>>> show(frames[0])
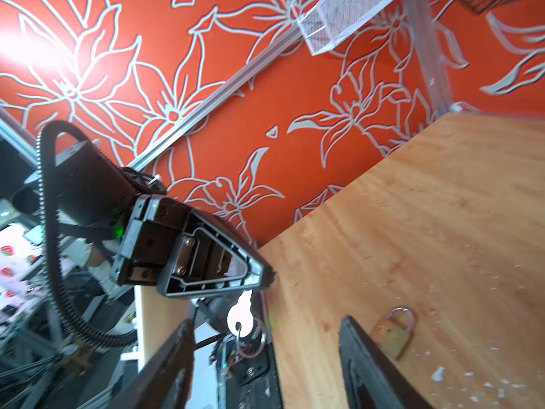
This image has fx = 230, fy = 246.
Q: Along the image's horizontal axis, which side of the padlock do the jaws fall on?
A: left
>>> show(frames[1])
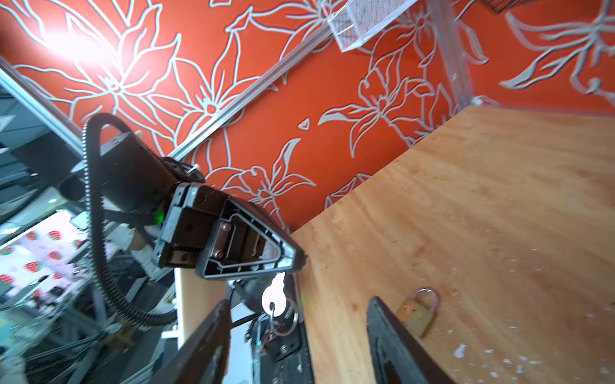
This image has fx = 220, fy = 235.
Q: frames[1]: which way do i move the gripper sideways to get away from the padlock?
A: left
